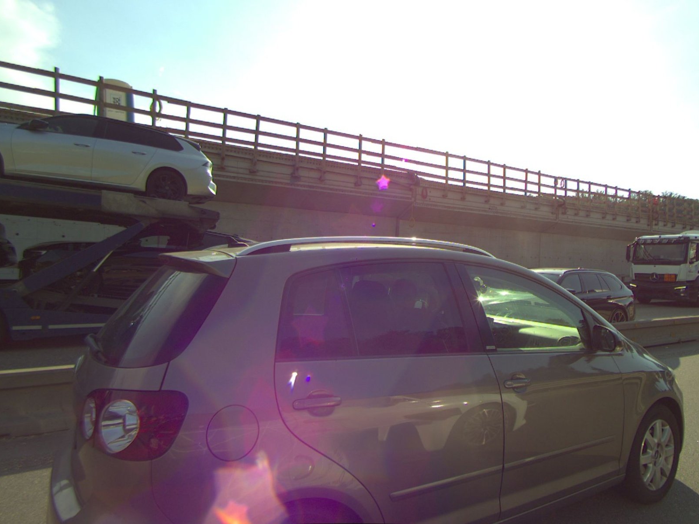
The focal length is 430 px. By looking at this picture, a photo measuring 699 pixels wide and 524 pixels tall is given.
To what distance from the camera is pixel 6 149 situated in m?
6.79

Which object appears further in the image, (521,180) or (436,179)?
(521,180)

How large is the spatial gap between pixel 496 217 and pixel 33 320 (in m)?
20.0

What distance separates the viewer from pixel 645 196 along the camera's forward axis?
28604mm

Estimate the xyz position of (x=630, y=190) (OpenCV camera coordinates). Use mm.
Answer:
(18130, -4452, 27672)

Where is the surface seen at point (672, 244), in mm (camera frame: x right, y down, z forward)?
(15069, -788, 20000)

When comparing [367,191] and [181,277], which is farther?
[367,191]

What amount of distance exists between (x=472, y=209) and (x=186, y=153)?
1551cm

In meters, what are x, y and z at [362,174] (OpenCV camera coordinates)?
(0.53, -3.39, 17.52)

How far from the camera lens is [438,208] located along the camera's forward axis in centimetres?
1978

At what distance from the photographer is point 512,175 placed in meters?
22.2

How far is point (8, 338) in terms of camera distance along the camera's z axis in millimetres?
6502

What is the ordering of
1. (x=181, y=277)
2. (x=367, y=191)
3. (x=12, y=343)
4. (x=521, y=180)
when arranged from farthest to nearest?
1. (x=521, y=180)
2. (x=367, y=191)
3. (x=12, y=343)
4. (x=181, y=277)

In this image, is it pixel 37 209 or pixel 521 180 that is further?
pixel 521 180

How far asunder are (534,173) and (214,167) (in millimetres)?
19200

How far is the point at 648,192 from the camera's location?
28757 mm

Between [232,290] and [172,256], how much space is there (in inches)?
9.2

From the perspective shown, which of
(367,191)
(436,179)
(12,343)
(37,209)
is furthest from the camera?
(436,179)

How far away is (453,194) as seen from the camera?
20070 mm

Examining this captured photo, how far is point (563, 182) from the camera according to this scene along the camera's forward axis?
78.8 ft

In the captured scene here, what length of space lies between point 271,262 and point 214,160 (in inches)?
293

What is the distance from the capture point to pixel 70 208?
886cm

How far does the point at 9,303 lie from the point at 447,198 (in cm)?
1678
